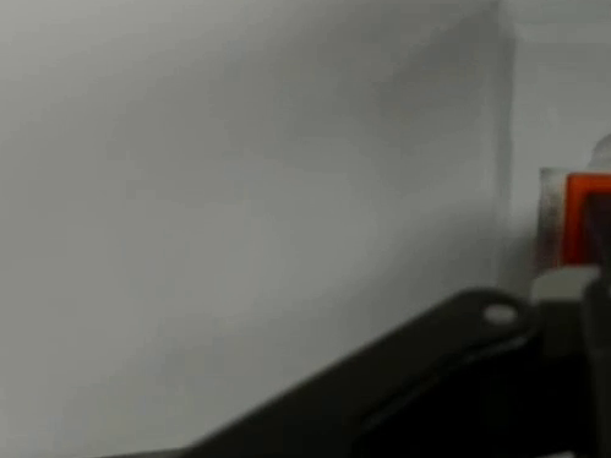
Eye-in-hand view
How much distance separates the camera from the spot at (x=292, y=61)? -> 20.4 cm
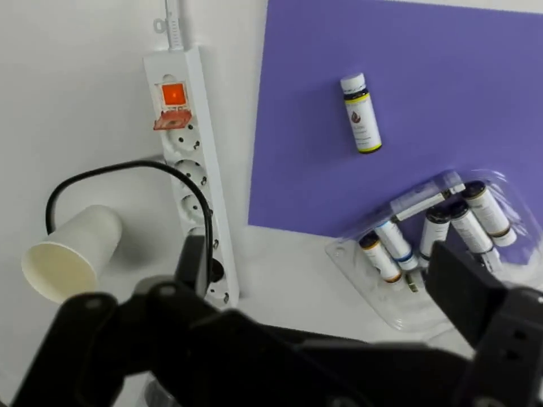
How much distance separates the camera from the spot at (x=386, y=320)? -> 57.0 cm
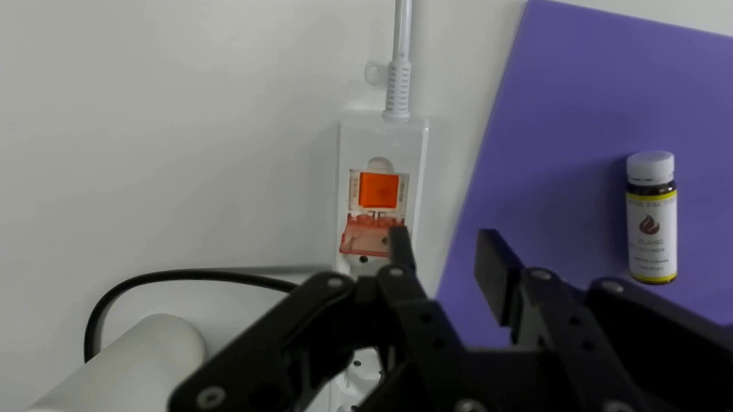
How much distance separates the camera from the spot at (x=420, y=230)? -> 28.2 cm
